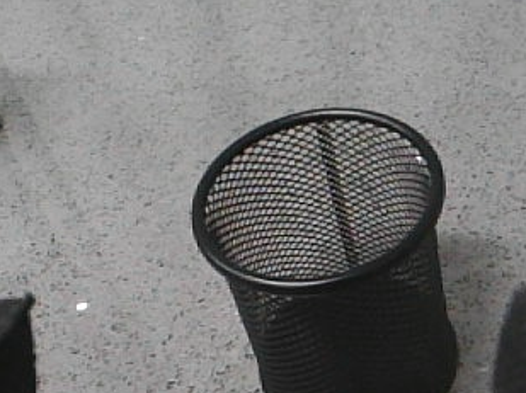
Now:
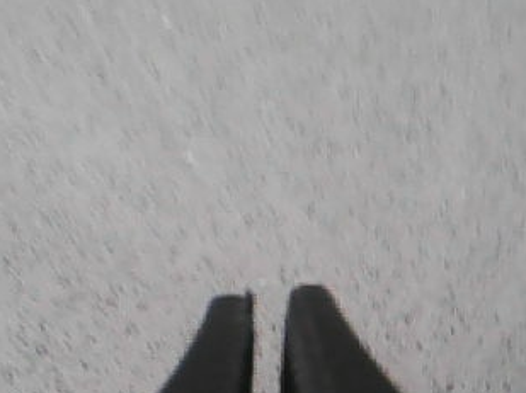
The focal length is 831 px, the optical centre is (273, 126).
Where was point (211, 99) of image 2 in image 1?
[188, 76]
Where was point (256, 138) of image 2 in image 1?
[231, 89]
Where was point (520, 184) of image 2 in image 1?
[459, 68]
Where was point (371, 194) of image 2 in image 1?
[338, 100]
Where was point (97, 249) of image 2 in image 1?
[99, 183]
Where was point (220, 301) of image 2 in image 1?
on the gripper
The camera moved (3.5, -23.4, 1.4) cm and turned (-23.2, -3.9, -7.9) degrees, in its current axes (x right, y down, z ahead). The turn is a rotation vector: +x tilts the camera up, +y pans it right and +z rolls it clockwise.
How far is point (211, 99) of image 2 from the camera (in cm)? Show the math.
In image 1: (188, 76)
Lens distortion: small
With the camera's turn undone = (188, 76) rotated by (23.2, 3.9, 7.9) degrees = (273, -298)
Shift in y = -298 - 99 = -397 px
Pixels from centre = -298 - 126 = -424 px
Depth = (focal length * move down - pixels from centre * move ahead) / shift = (831 * (-23.4) - (-424) * 1.4) / (-397) = (-19445.4 - (-593.6)) / (-397) = -18851.8 / (-397) = 47.5 cm
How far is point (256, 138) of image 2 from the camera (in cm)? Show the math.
In image 1: (231, 89)
Lens distortion: small
With the camera's turn undone = (231, 89) rotated by (23.2, 3.9, 7.9) degrees = (318, -276)
Shift in y = -276 - 138 = -414 px
Pixels from centre = -276 - 126 = -402 px
Depth = (focal length * move down - pixels from centre * move ahead) / shift = (831 * (-23.4) - (-402) * 1.4) / (-414) = (-19445.4 - (-562.8)) / (-414) = -18882.6 / (-414) = 45.6 cm
